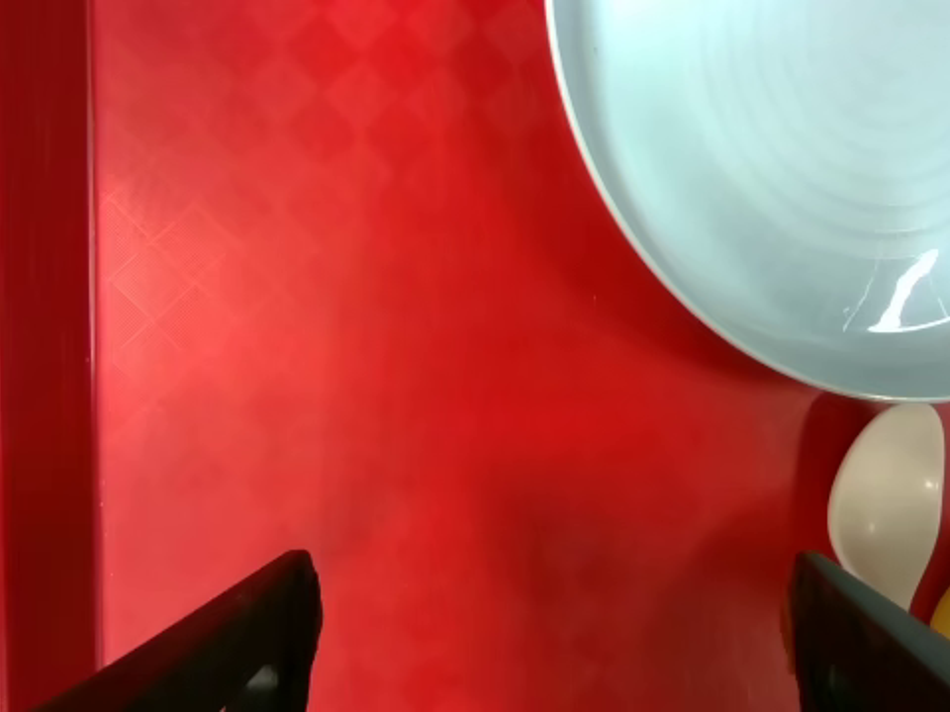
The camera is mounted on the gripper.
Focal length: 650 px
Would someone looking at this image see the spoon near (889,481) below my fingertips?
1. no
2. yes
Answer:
1
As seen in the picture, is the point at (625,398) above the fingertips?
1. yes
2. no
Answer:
1
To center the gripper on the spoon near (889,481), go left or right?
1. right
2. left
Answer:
1
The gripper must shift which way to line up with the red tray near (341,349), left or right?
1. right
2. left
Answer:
2
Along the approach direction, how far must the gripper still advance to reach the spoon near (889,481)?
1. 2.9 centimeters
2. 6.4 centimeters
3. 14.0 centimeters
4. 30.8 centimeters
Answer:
2
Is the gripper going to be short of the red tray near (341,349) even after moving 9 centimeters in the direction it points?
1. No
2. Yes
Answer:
1
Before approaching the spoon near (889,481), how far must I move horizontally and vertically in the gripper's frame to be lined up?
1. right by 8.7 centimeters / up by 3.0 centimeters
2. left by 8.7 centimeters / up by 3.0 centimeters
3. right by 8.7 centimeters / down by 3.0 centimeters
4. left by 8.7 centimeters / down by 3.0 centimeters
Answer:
3
